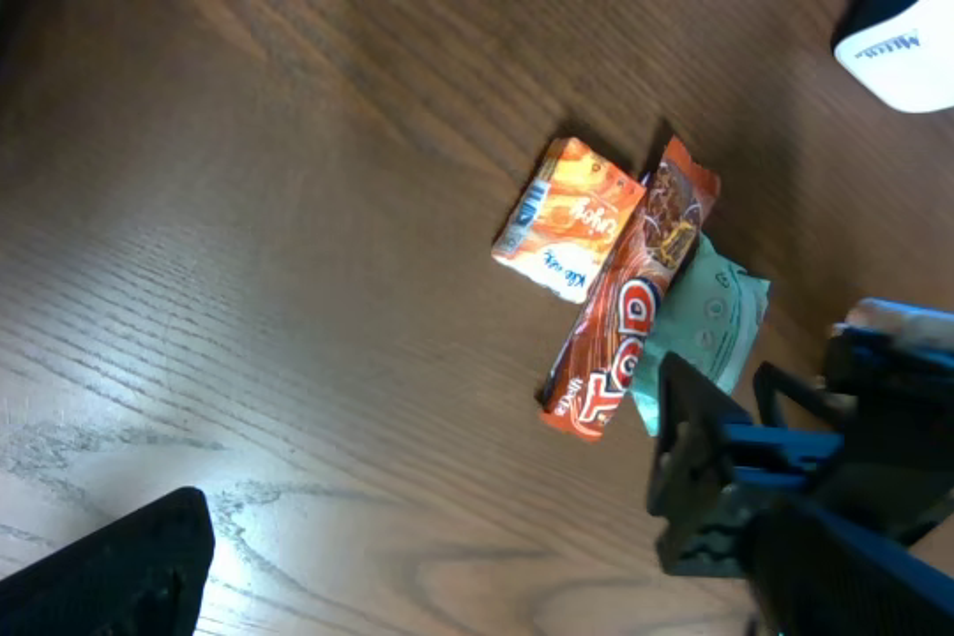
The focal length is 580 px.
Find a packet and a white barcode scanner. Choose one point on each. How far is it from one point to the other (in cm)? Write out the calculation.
Packet: at (592, 371), depth ≈ 33.3 cm
White barcode scanner: at (933, 52), depth ≈ 31.1 cm
Difference in the image plane ≈ 25.5 cm
Depth difference = 33.3 - 31.1 = 2.2 cm
Distance = sqrt(difference in the image plane^2 + depth difference^2) = sqrt(25.5^2 + 2.2^2) = 25.6 cm
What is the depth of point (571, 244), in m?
0.296
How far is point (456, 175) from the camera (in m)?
0.302
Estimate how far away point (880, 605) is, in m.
0.067
